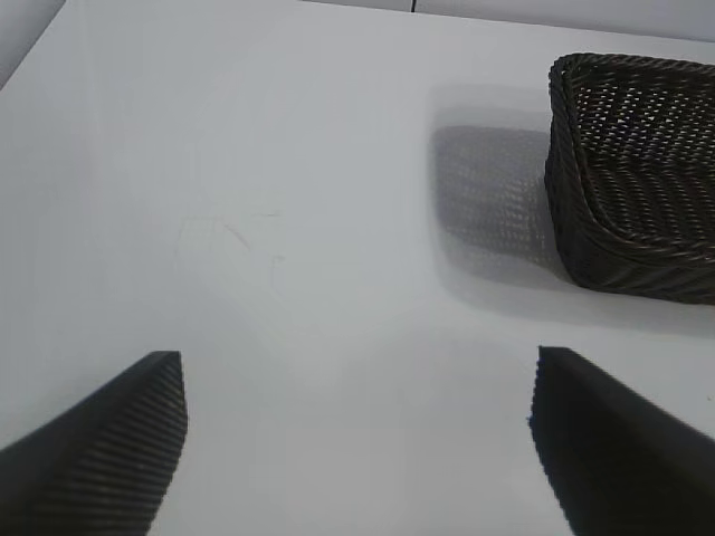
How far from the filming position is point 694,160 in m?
0.513

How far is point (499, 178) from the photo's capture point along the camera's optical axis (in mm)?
513

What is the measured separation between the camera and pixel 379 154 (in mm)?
518

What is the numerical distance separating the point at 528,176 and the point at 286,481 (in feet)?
1.093

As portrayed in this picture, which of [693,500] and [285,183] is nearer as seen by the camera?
[693,500]

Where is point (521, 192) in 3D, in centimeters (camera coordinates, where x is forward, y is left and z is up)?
(50.5, -13.7, 5.4)

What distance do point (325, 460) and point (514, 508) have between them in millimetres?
113

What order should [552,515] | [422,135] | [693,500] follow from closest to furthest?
[693,500]
[552,515]
[422,135]

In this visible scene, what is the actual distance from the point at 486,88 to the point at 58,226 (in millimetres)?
415

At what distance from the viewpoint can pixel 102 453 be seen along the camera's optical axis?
84mm

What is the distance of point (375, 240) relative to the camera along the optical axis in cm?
45.5

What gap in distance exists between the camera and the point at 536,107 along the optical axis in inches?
22.94

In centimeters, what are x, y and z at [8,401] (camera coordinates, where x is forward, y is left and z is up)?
(34.7, 21.2, -8.8)

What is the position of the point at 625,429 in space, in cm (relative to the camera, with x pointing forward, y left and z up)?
(9.0, -4.1, -2.7)

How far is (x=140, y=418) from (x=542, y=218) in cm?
43.6

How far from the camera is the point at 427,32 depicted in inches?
25.54

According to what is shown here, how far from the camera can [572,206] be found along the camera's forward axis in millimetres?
384

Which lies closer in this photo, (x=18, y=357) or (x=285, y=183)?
(x=18, y=357)

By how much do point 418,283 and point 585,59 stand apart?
0.718 ft

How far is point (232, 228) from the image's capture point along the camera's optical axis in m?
0.448

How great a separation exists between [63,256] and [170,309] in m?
0.093

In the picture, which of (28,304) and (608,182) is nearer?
(28,304)

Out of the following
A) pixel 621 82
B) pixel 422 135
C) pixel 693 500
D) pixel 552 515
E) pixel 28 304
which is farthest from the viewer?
pixel 422 135
